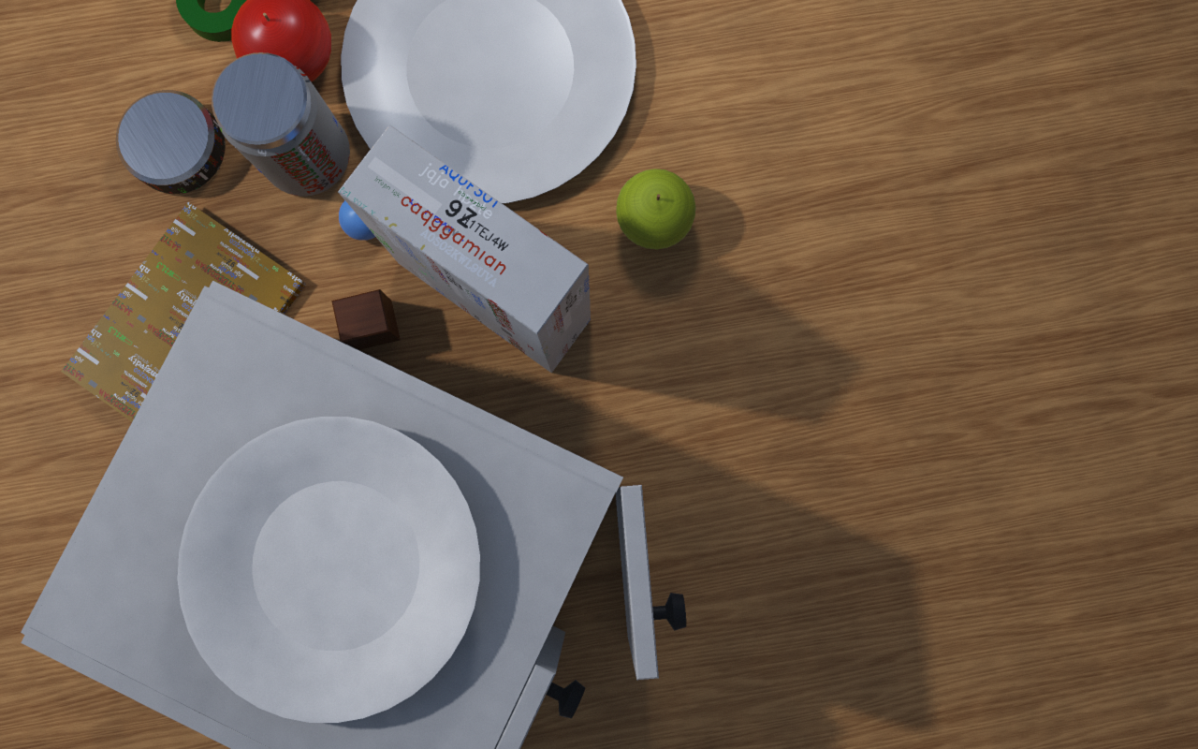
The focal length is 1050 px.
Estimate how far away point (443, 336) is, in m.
0.914
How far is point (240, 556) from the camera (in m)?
0.672
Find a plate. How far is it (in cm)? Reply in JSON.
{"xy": [328, 569], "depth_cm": 67.4}
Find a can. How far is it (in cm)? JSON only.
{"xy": [170, 141], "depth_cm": 89.8}
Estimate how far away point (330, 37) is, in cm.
91.0
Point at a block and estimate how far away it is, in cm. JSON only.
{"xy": [366, 319], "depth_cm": 86.3}
